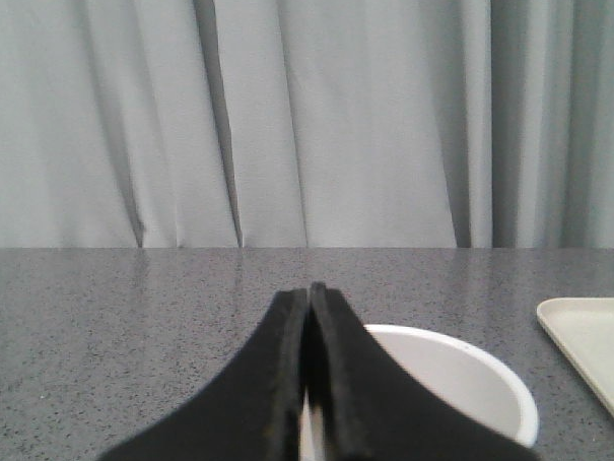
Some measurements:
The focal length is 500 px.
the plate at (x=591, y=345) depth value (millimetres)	370
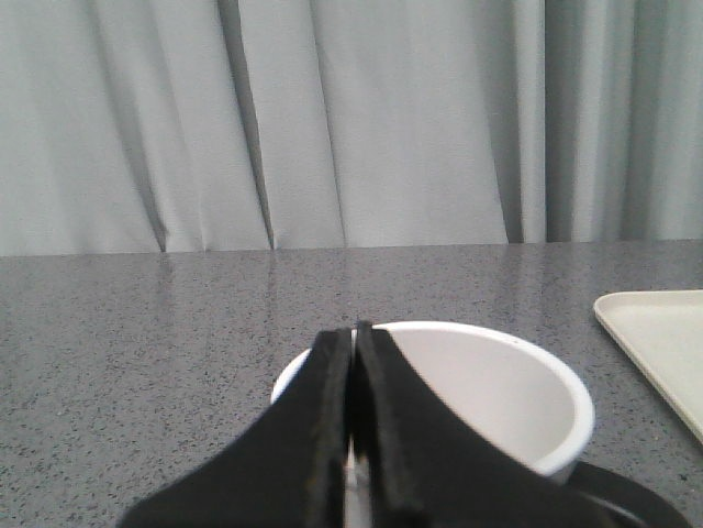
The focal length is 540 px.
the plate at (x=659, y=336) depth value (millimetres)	374
